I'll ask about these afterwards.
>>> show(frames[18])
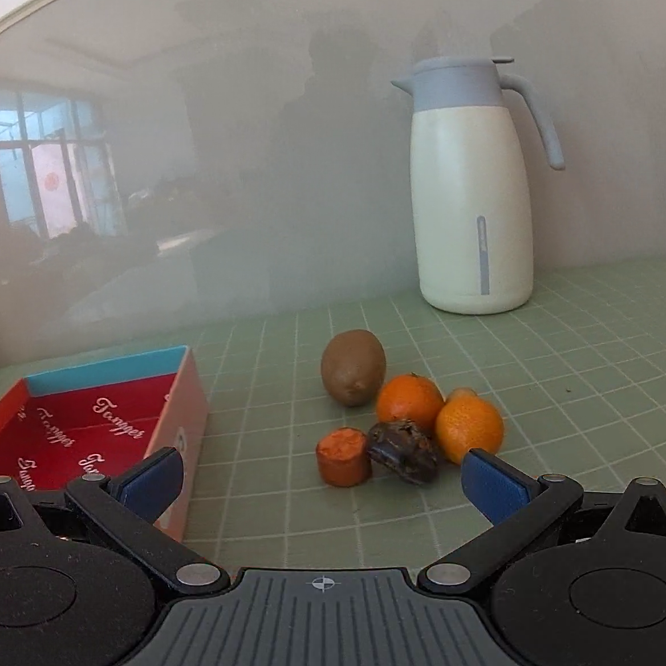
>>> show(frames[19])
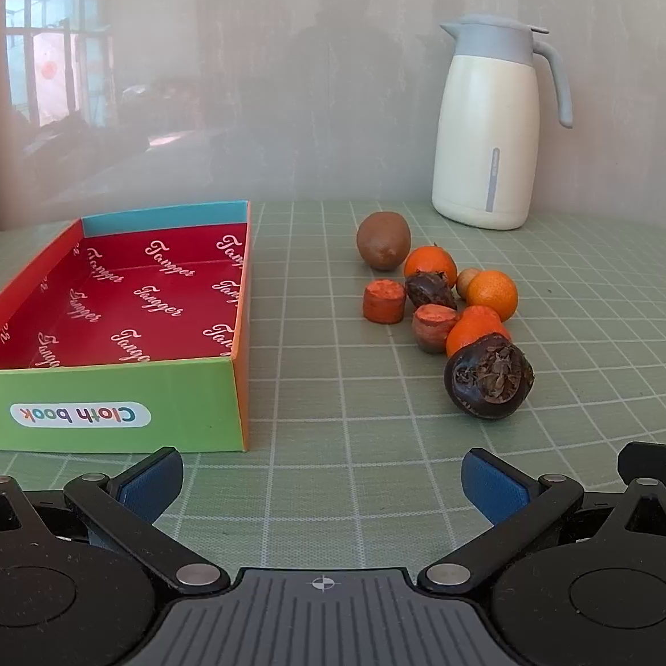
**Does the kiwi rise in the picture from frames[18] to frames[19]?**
yes

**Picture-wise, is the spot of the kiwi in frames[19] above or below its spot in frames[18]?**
above

